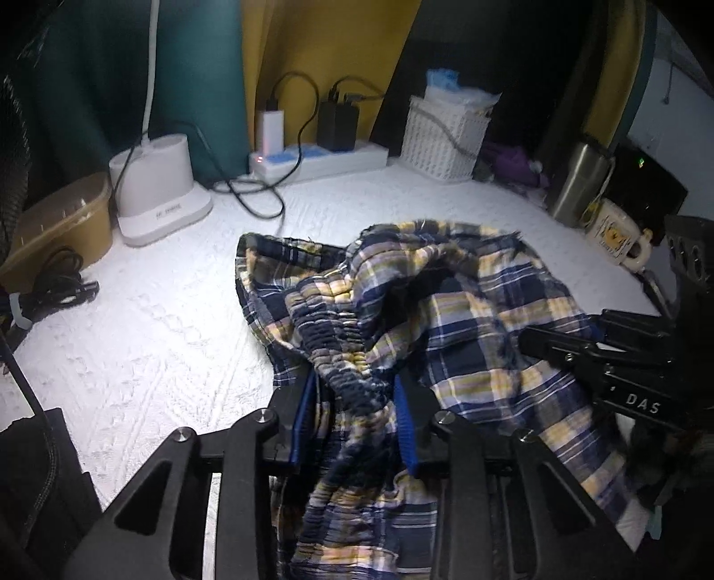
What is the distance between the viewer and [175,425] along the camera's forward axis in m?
0.11

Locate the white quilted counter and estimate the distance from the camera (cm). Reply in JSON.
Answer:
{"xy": [170, 321], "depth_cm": 15.3}

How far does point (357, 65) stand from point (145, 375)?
1.309 ft

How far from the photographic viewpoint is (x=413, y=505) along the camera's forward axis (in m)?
0.08

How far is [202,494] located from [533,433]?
0.10 metres

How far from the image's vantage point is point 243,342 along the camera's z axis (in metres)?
0.15

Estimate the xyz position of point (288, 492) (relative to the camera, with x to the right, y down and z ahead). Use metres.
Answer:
(-0.025, 0.075, 0.082)

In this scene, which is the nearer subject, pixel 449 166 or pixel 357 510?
pixel 357 510

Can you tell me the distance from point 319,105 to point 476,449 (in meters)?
0.38

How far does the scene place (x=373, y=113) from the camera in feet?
1.14

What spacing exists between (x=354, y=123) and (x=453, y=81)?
15.3 centimetres

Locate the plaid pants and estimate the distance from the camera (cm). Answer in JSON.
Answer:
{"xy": [469, 312], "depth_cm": 12.4}

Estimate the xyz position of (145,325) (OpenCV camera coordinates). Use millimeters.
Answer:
(-142, 20, 146)

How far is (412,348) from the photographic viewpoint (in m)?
0.11

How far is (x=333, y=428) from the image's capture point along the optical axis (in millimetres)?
98

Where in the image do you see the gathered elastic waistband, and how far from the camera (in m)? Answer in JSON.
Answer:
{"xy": [339, 339], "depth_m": 0.104}

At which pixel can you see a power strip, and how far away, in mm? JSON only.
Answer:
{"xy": [321, 160], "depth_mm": 311}

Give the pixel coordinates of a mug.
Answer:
[620,232]

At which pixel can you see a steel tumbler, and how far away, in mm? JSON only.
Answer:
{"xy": [576, 183], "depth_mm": 309}

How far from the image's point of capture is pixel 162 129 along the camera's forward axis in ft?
0.64

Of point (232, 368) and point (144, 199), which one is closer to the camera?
point (232, 368)

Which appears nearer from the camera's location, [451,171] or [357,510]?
[357,510]

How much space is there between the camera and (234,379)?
0.452ft
